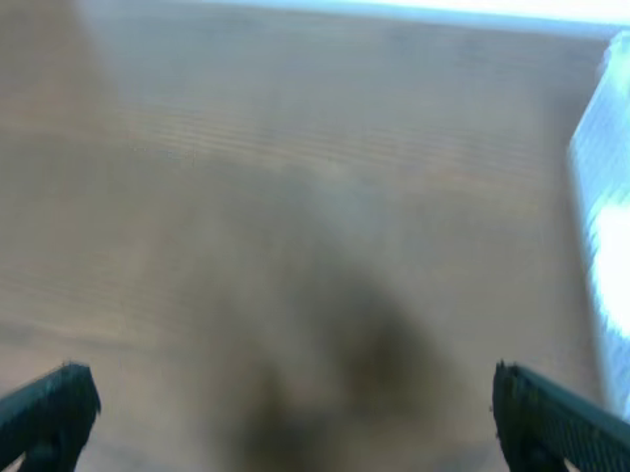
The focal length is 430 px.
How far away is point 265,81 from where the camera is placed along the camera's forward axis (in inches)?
17.93

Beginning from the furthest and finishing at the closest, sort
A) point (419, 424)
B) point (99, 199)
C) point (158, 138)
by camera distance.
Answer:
point (158, 138) → point (99, 199) → point (419, 424)

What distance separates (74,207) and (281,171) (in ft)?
0.582

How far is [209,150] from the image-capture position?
38.8 centimetres

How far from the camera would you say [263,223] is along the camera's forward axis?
1.107 ft

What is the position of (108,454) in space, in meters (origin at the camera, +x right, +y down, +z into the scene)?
(-0.118, 0.124, 0.234)

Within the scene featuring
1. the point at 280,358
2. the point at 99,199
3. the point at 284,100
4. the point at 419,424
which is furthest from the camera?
the point at 284,100

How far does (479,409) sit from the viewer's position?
25.6cm

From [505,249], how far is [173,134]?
0.308 meters

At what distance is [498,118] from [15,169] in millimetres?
456

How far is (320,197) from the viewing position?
1.166 feet

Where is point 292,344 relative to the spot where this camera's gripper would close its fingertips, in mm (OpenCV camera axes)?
(-8, 37, 183)

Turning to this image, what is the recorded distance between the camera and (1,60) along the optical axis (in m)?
0.479

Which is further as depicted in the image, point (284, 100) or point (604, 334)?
point (284, 100)

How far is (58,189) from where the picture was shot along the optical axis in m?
0.356

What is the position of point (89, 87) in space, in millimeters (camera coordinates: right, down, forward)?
(-245, -162, 447)

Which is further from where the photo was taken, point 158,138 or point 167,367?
point 158,138

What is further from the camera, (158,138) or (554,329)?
(158,138)

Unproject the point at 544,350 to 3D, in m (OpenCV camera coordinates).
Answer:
(0.146, 0.073, 0.280)

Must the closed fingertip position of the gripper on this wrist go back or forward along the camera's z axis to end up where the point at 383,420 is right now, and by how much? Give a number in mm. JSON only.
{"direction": "forward", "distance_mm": 156}

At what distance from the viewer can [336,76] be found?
0.464 m

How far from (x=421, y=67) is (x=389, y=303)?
0.985ft

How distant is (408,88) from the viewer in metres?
0.451

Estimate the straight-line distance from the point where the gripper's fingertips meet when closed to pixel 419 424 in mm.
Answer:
185

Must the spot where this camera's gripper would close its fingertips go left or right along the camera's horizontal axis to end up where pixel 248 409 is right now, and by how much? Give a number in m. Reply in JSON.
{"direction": "left", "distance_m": 0.033}

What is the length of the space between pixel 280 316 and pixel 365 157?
172mm

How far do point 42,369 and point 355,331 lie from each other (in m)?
0.203
